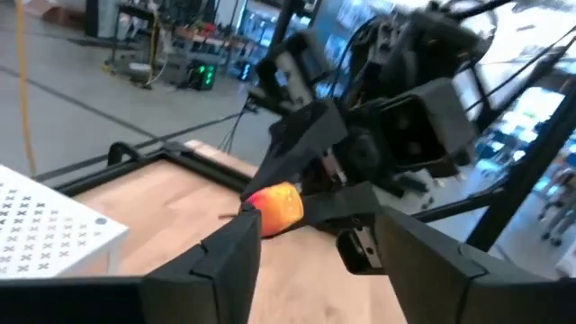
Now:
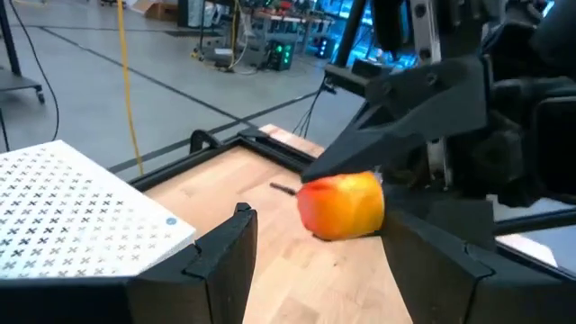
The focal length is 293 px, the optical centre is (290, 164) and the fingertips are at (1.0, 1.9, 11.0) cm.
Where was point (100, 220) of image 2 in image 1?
[18, 222]
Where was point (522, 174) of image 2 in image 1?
[380, 159]
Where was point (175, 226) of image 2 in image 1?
[106, 225]
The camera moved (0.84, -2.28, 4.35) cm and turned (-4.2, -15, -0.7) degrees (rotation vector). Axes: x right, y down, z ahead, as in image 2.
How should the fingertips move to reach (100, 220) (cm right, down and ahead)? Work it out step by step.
Same point in image 1: (18, 222)
Lens distortion: small
With the camera's turn undone = (18, 222) rotated by (4.2, 15, 0.7) degrees = (136, 190)
Parallax in x = 136 - 100 = 36 px
Pixels from centre = 136 - 290 = -154 px
Depth = (focal length · move right - pixels from centre · move ahead) / parallax = (293 · 0.84 - (-154) · 4.35) / 36 = (246.12 - (-669.9)) / 36 = 916.02 / 36 = 25.4 cm
Right of the camera ≈ -16.7 cm
Down from the camera ≈ 4.9 cm
From the fingertips = (right, down, depth) - fingertips = (-16.7, 4.9, 25.4) - (1.0, 1.9, 11.0) = (-17.7, 3.0, 14.4) cm
Is that point where the fingertips would close? no
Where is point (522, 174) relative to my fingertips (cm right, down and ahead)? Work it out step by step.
Same point in image 1: (380, 159)
Lens distortion: too large to triangulate
Depth by eye ≈ 13.2 cm
Right of the camera ≈ 10.6 cm
Down from the camera ≈ 0.4 cm
From the fingertips = (right, down, depth) - fingertips = (10.6, 0.4, 13.2) - (1.0, 1.9, 11.0) = (9.6, -1.5, 2.2) cm
Is that point where the fingertips would close? no
